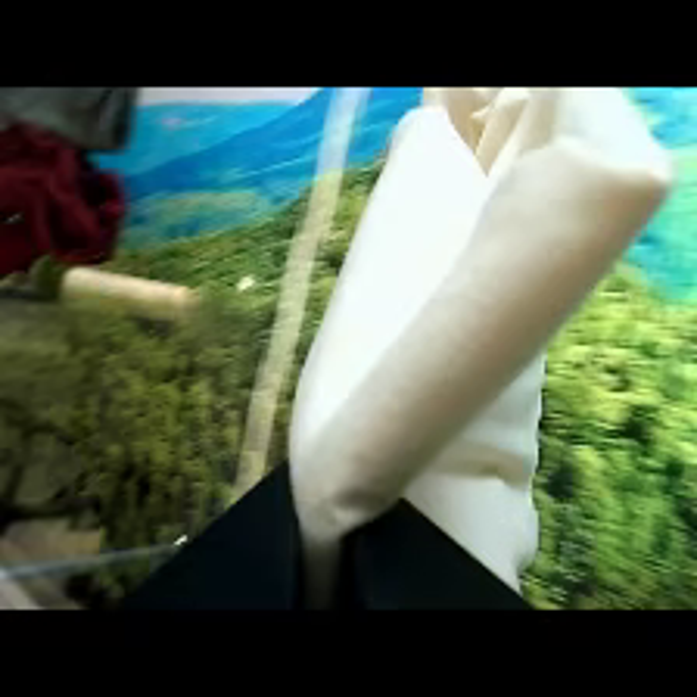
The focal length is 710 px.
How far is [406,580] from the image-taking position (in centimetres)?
10.5

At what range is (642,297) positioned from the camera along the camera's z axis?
35.5 cm

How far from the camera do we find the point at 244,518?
12.8cm

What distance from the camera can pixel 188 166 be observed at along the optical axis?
24.55 inches

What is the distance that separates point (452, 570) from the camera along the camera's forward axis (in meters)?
0.108

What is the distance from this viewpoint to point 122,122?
0.647 m

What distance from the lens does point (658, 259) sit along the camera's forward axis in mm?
352

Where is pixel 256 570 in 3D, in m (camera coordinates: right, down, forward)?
(-0.007, 0.028, 0.109)

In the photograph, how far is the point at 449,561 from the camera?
11.1 cm

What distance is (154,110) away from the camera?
662 mm
